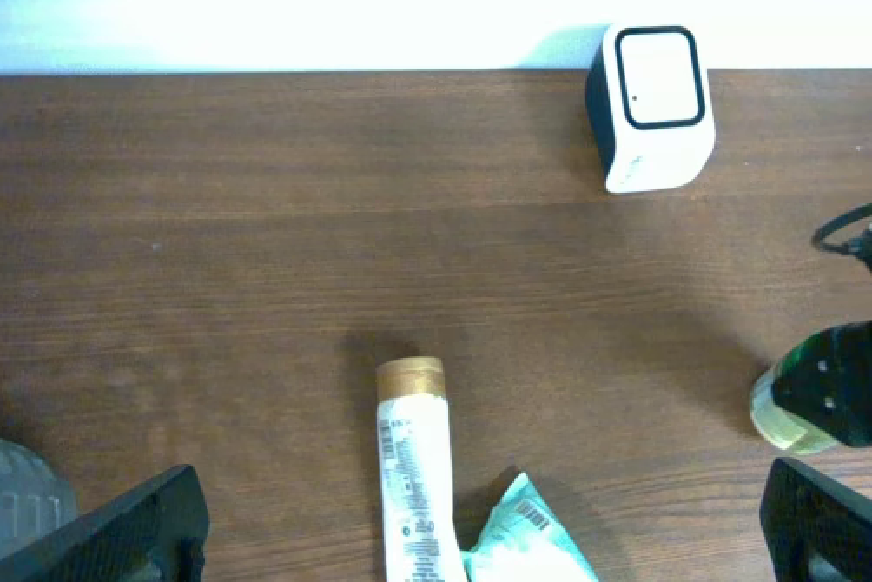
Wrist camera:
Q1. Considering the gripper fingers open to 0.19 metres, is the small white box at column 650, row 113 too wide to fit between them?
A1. no

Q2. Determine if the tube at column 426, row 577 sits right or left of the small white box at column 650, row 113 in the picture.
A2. left

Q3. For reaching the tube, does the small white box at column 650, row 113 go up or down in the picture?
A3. down

